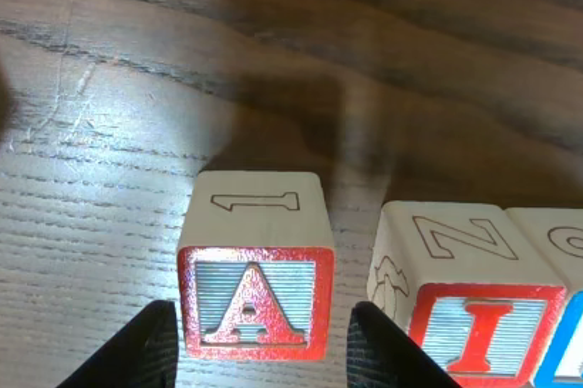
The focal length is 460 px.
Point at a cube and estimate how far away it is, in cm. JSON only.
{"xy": [256, 240], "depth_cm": 8.8}
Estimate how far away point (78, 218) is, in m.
0.118
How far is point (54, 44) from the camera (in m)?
0.098
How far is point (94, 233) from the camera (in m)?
0.120
